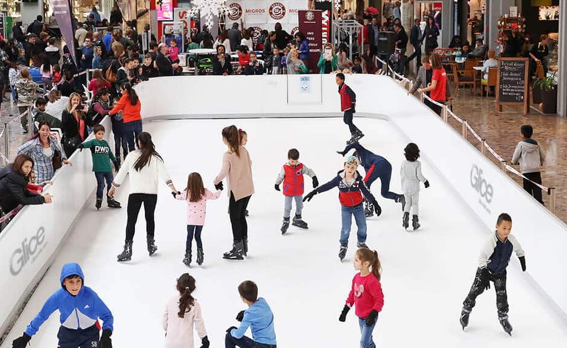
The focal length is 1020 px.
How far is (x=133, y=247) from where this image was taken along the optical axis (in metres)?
12.4

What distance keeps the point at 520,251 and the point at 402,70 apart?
62.7 feet

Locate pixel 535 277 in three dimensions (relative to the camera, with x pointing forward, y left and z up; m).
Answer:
(10.74, -2.63, -1.08)

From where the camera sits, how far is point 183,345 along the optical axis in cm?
759

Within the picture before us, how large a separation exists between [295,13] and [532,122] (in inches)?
452

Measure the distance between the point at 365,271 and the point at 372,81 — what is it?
48.1ft

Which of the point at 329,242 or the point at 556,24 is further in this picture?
the point at 556,24

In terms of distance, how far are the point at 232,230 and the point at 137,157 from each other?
4.74 ft

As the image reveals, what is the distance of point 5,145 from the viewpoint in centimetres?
1433

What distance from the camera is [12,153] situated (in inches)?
662

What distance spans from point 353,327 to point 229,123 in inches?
509

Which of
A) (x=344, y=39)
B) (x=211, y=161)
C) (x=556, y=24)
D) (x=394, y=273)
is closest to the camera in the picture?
(x=394, y=273)

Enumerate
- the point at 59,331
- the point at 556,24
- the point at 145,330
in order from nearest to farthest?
the point at 59,331
the point at 145,330
the point at 556,24

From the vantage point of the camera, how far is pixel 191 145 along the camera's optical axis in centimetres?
1922

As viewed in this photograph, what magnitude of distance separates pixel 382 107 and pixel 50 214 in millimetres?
11961

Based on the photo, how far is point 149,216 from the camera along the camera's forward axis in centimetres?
1165

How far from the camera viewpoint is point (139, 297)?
34.4 ft

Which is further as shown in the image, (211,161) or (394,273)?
(211,161)

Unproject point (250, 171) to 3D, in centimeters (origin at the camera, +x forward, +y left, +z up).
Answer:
(1152, 37, 3)

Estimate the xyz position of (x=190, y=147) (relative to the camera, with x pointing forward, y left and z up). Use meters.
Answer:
(19.02, 1.73, 0.49)

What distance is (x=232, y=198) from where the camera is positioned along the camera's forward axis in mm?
11570

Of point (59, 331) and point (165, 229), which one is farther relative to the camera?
point (165, 229)

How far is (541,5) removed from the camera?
27.6 metres
